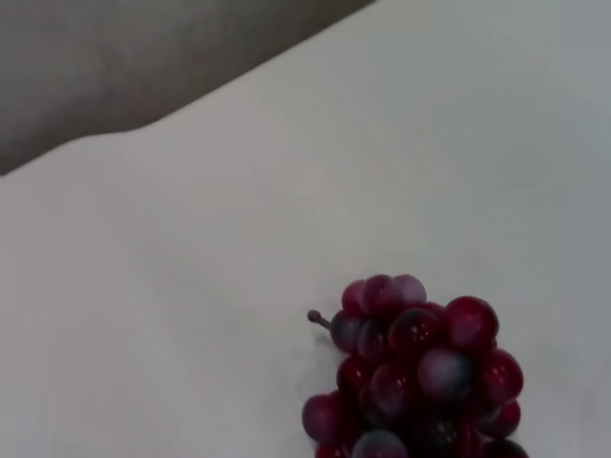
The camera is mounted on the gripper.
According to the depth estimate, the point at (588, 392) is 0.228 meters from the camera.
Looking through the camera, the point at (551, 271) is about 0.258 meters away.
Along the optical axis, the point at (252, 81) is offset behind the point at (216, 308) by 0.083 meters.
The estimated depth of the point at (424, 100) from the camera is 0.328 meters.
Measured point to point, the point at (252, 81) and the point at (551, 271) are 0.204 meters apart.
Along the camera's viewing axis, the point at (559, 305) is 0.249 meters out.
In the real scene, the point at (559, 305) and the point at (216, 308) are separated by 0.152 meters, point to point.
